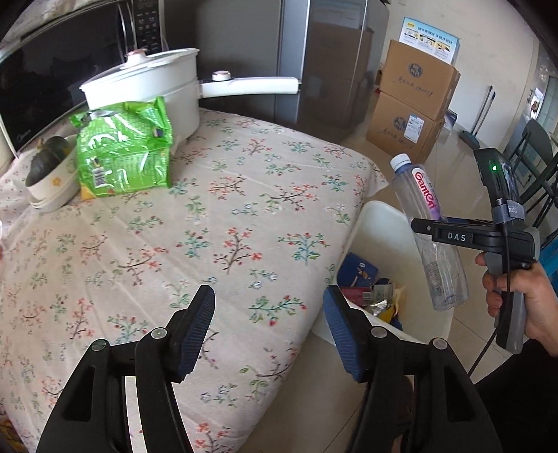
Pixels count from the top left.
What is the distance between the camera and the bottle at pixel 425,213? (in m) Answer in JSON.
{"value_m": 0.239}
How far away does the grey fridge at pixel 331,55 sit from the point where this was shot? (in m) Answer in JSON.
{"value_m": 0.499}
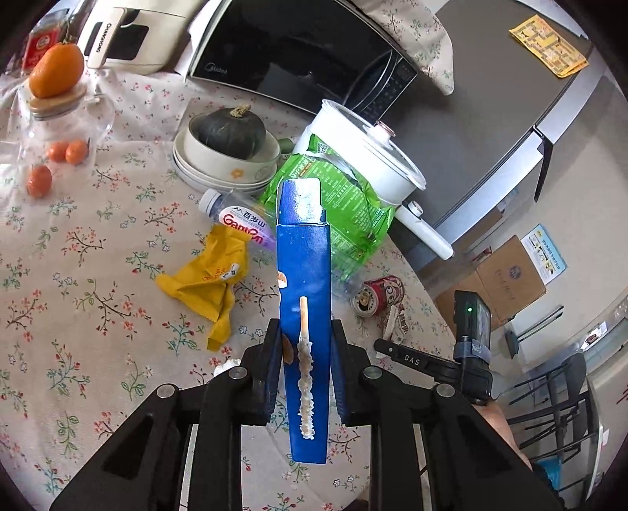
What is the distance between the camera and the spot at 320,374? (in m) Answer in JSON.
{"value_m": 0.103}
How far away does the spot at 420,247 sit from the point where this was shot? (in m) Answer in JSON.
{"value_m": 0.639}
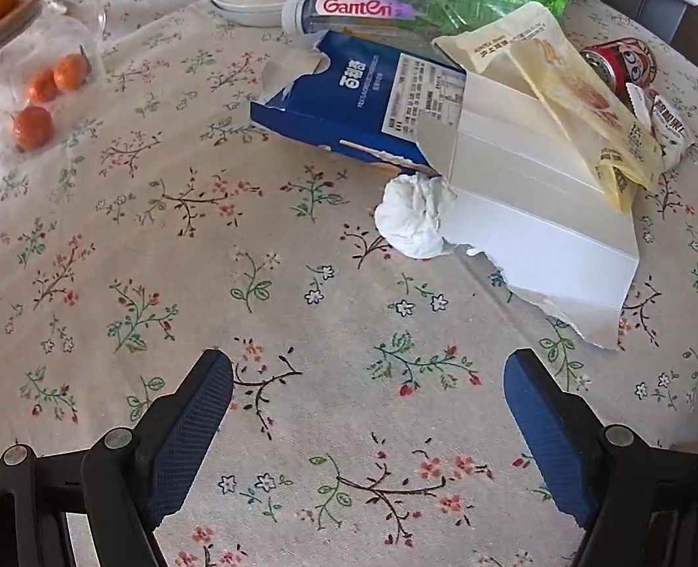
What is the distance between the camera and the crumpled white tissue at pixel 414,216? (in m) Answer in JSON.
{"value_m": 0.196}
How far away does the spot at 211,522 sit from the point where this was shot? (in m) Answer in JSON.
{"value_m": 0.160}
